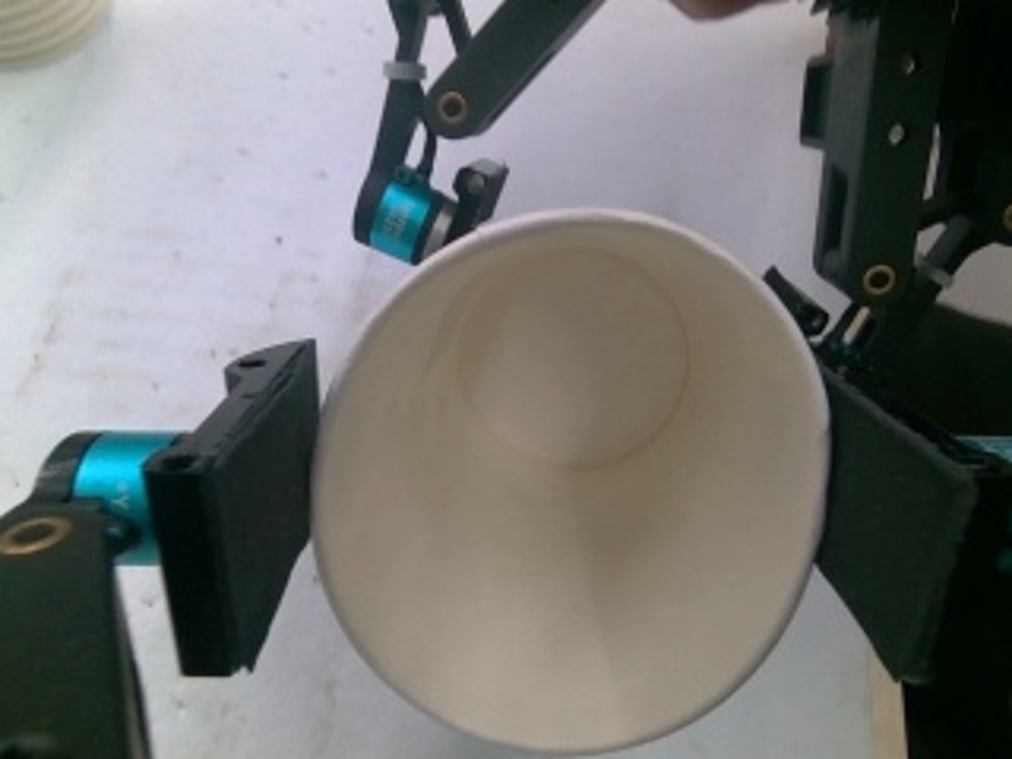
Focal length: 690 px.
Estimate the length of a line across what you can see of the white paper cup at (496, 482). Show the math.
Actual size ≈ 6.6 cm
Opposite edges: (314, 482), (823, 482)
Size in pixels = 823 - 314 = 509 px
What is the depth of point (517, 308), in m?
0.135
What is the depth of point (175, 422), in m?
0.210
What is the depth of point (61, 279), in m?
0.233
